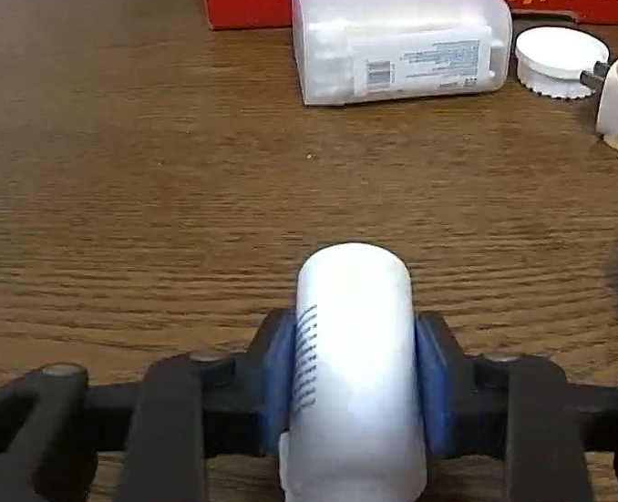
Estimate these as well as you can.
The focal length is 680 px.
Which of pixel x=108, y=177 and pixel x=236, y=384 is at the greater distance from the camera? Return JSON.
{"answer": "pixel x=108, y=177"}
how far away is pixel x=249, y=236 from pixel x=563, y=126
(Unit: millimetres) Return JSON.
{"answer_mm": 131}
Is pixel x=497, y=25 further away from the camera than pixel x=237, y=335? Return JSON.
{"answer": true}
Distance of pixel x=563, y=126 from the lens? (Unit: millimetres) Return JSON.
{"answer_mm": 250}
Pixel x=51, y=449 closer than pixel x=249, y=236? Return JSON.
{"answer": true}
